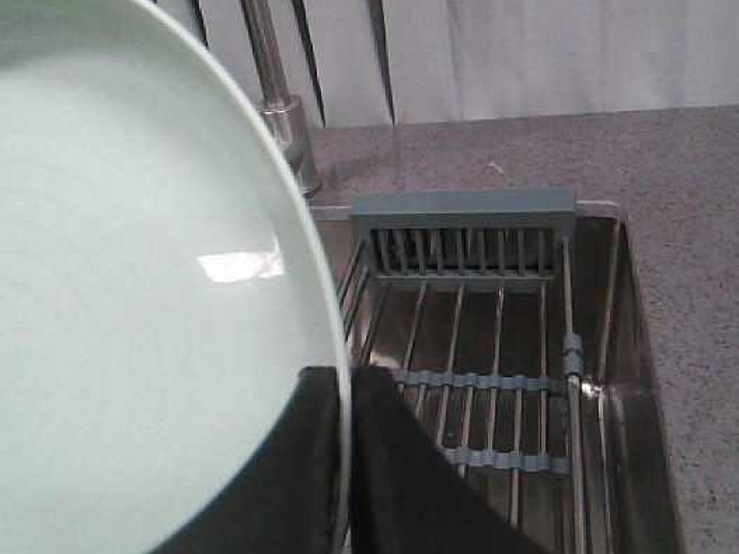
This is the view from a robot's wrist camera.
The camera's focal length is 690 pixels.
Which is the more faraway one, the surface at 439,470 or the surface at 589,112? surface at 589,112
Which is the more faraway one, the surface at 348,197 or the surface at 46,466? surface at 348,197
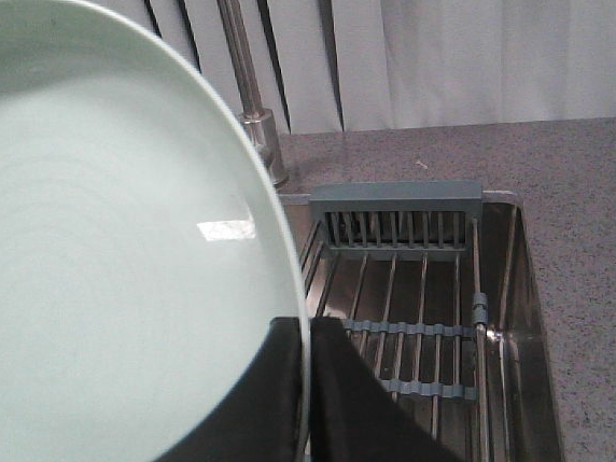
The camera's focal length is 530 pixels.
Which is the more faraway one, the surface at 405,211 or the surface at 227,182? surface at 405,211
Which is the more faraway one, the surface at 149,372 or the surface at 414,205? surface at 414,205
